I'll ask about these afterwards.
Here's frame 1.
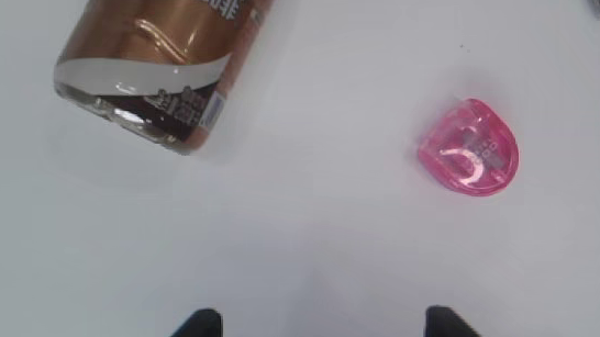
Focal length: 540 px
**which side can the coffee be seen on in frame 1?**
left

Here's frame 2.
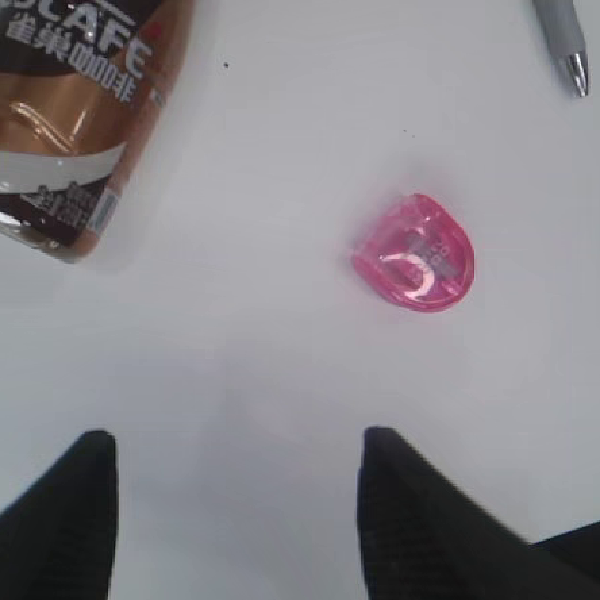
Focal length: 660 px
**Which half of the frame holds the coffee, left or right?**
left

